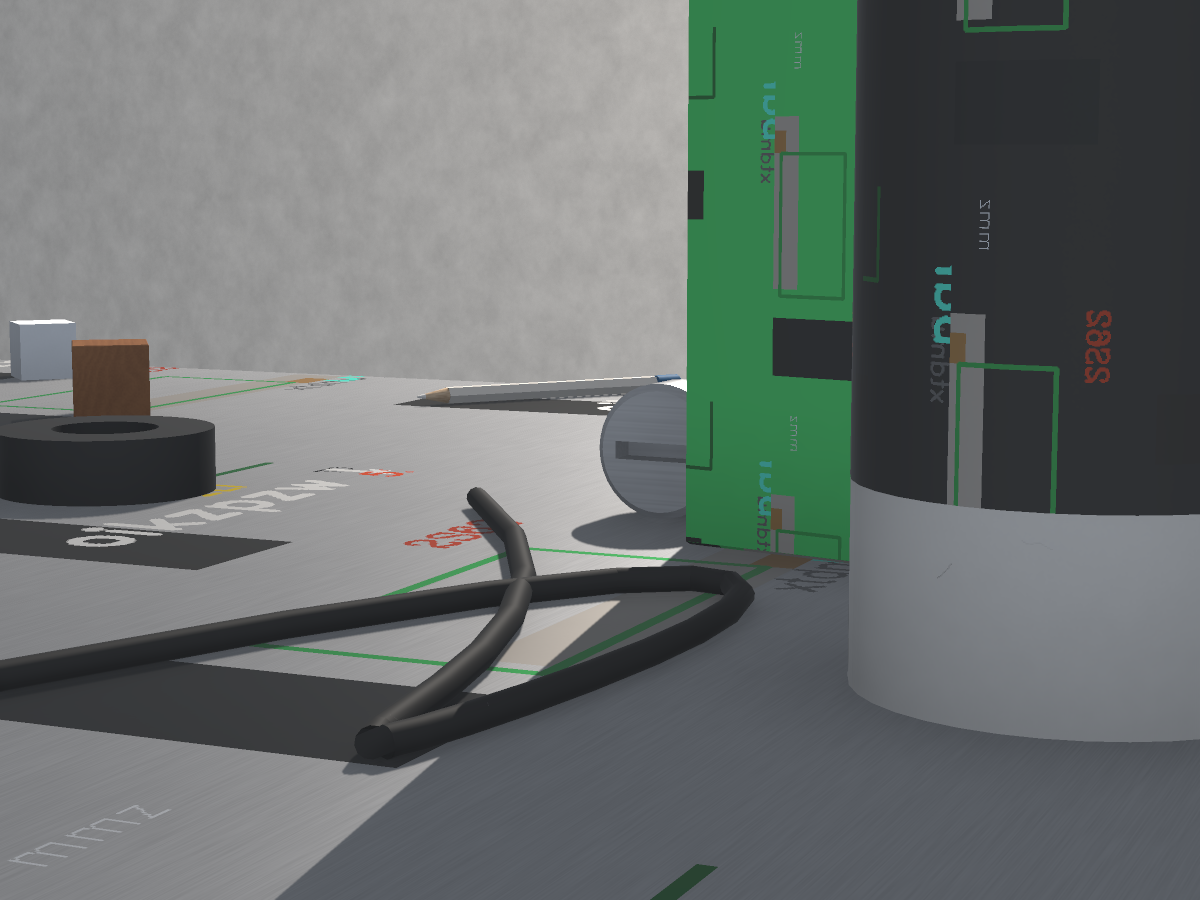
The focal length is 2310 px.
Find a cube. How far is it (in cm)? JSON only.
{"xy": [111, 377], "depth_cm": 88.0}
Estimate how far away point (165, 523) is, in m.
0.639
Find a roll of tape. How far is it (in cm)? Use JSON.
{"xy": [107, 461], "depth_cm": 66.8}
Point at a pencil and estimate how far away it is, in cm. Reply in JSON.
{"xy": [542, 389], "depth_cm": 95.5}
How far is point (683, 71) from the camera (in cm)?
361.7
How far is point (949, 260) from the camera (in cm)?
40.6
